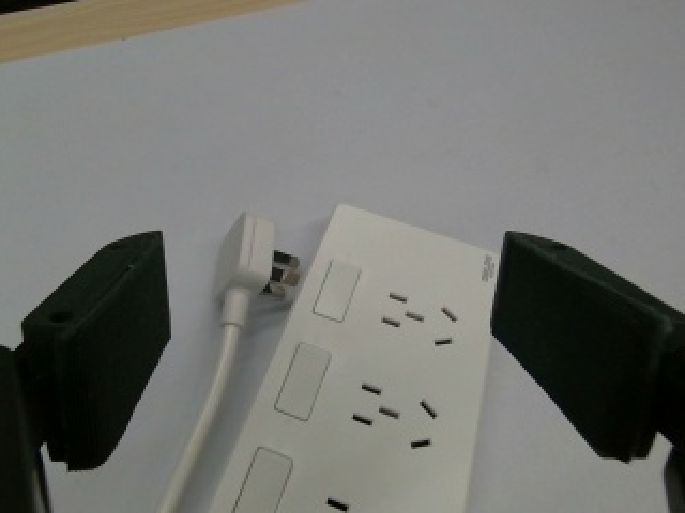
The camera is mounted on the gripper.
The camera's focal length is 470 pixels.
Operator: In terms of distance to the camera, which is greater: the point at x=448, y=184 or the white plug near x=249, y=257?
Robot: The point at x=448, y=184.
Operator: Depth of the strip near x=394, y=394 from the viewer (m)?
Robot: Roughly 0.188 metres.
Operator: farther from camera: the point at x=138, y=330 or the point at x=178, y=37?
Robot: The point at x=178, y=37.
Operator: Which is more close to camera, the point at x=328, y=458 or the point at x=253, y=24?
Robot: The point at x=328, y=458.
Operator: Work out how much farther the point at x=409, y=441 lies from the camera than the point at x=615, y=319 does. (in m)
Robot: Roughly 0.099 metres.
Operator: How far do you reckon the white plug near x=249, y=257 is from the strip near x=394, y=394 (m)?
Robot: Roughly 0.084 metres.
